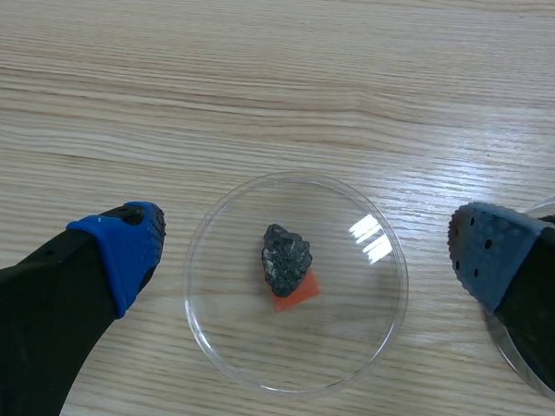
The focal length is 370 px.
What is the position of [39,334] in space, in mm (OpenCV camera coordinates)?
(-45, 24, 68)

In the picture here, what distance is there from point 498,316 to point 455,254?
22 mm

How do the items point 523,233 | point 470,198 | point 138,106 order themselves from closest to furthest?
point 523,233 < point 470,198 < point 138,106

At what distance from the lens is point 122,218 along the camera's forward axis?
0.311 feet

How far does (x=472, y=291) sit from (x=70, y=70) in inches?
8.67

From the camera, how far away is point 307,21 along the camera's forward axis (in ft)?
0.67

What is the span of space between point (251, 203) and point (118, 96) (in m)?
0.10

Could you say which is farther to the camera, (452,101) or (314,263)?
(452,101)

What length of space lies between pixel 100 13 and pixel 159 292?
0.548 ft

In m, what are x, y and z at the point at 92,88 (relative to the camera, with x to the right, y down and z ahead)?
(-0.100, -0.065, 0.197)

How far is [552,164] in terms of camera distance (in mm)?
171

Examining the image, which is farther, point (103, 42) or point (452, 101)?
point (103, 42)

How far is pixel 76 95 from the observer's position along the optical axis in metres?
0.20

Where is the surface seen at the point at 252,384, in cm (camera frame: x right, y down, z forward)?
(-1.1, 7.4, 14.9)

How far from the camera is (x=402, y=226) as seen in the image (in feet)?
0.54

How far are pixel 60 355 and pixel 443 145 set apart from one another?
0.570 ft

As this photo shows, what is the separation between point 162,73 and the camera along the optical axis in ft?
0.65

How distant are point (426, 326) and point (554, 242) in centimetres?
8.8

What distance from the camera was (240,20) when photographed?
0.20 m

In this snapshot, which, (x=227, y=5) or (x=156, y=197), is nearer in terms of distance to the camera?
(x=156, y=197)

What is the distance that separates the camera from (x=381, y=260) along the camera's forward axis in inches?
6.37

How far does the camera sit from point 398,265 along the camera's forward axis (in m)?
0.16

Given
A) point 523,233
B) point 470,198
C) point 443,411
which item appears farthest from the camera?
point 470,198
